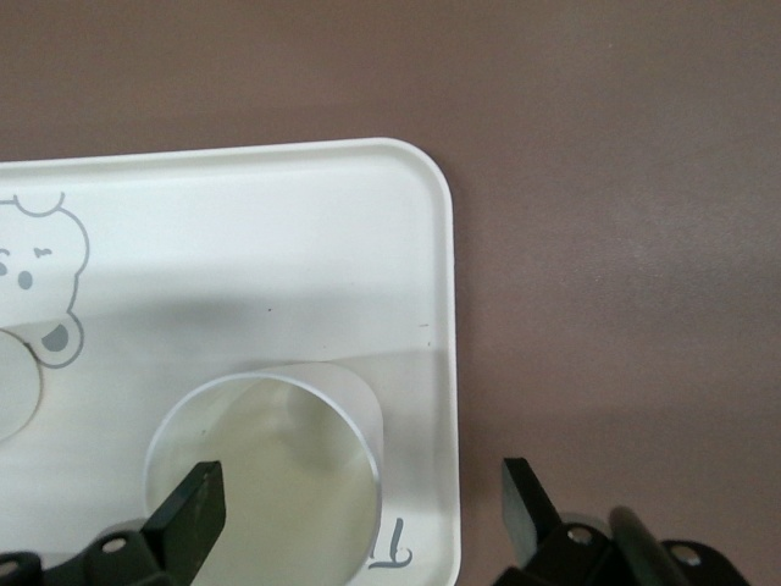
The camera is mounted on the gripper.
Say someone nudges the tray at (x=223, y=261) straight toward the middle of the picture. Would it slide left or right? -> right
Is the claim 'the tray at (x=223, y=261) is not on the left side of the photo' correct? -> no
